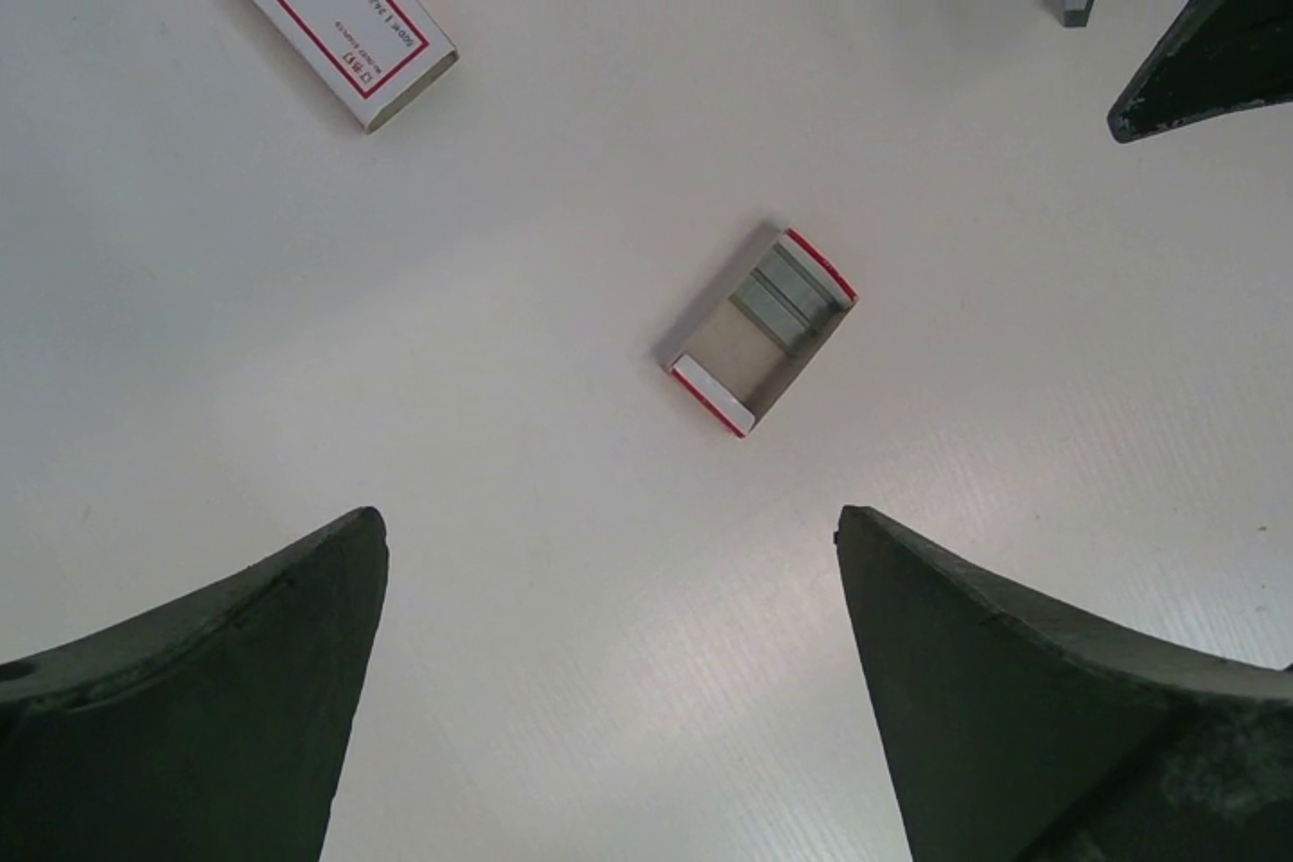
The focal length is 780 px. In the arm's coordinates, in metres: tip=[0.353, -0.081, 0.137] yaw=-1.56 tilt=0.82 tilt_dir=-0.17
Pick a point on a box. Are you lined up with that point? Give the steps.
Box: at (376, 45)
Where the gripper would land if lowered vertically: (547, 459)
Error right in the image ~ -0.053 m
Error up in the image ~ 0.132 m
Image right, in the arm's axes = (cos(yaw), sin(yaw)) = (cos(-1.56), sin(-1.56)) = (0.011, -1.000)
Image up, in the arm's axes = (-sin(yaw), cos(yaw)) = (1.000, 0.011)
Move = error right * image right + error up * image up = -0.053 * (0.011, -1.000) + 0.132 * (1.000, 0.011) = (0.131, 0.054) m
Target = tip + move = (0.353, -0.081) + (0.131, 0.054) = (0.484, -0.027) m
Length of the move = sqrt(0.131**2 + 0.054**2) = 0.142 m
Lined up (within 0.02 m)? 0.142 >= 0.02, so no
